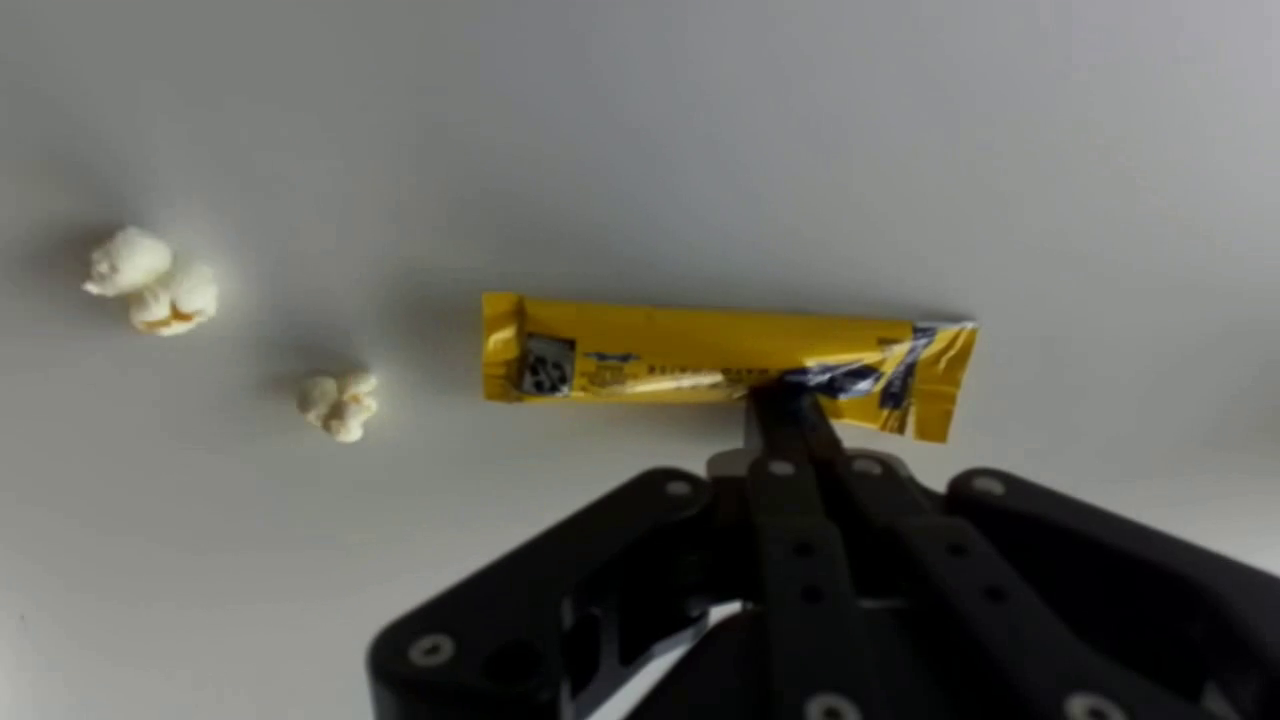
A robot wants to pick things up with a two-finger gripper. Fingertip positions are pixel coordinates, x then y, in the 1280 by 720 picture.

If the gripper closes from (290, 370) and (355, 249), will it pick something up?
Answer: No

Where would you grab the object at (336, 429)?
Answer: [[234, 326], [443, 460]]

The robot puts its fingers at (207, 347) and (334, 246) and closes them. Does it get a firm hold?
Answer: No

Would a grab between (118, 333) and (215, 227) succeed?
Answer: Yes

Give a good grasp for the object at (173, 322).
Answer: [[79, 343], [240, 200]]

